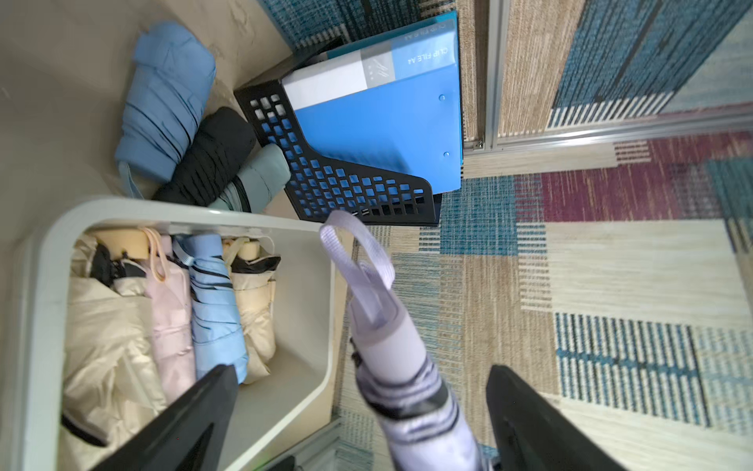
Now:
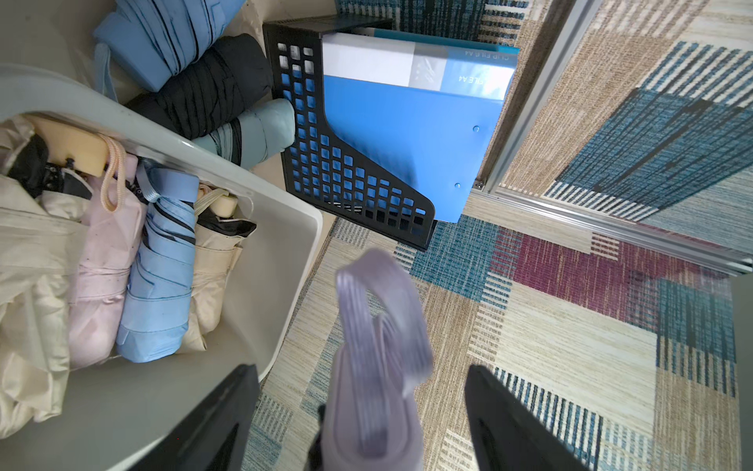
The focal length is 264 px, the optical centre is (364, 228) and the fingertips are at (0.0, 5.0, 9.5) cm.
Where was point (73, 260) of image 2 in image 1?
[147, 325]
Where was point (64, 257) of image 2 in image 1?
[140, 323]
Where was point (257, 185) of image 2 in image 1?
[269, 223]
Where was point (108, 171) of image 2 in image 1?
[152, 252]
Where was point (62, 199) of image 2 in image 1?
[127, 282]
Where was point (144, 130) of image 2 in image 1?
[167, 211]
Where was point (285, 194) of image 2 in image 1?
[298, 222]
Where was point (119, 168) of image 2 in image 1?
[158, 248]
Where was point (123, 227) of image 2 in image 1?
[175, 291]
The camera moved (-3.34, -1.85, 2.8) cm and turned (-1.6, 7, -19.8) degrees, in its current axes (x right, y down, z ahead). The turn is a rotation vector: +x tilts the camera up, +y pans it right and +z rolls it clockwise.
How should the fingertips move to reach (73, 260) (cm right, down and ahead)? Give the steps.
In image 1: (147, 325)
Lens distortion: small, but non-square pixels can throw off triangulation
Depth: about 17.2 cm
Right of the camera: about -19.1 cm
Down from the camera: about 2.0 cm
From the fingertips = (right, down, depth) - fingertips = (-19.1, 2.0, 17.2) - (0.0, 5.0, 9.5) = (-19.1, -3.0, 7.7) cm
Between the fingers? no
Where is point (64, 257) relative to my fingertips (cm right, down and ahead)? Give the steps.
In image 1: (140, 323)
Lens distortion: small, but non-square pixels can throw off triangulation
Depth: about 16.4 cm
Right of the camera = (x - centre x) * depth / focal length = (64 - 364) * 16.4 / 264 = -18.6 cm
Down from the camera = (y - centre y) * depth / focal length = (257 - 228) * 16.4 / 264 = 1.8 cm
From the fingertips = (right, down, depth) - fingertips = (-18.6, 1.8, 16.4) - (0.0, 5.0, 9.5) = (-18.6, -3.2, 6.9) cm
Between the fingers? no
